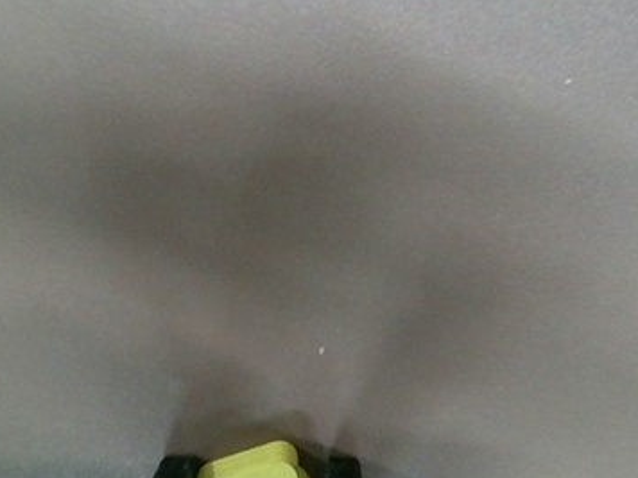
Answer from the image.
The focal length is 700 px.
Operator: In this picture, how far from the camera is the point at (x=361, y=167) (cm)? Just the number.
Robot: 13.1
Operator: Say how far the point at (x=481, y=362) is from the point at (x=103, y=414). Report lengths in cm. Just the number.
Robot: 8.1
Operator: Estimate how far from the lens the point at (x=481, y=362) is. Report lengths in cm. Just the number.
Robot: 14.6
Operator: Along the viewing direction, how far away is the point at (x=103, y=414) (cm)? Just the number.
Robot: 14.9
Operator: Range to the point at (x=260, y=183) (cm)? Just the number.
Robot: 13.1
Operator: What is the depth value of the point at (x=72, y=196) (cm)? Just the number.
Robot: 13.2
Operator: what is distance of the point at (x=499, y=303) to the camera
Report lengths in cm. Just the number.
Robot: 14.1
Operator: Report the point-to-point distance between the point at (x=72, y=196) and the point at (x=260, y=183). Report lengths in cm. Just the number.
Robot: 3.6
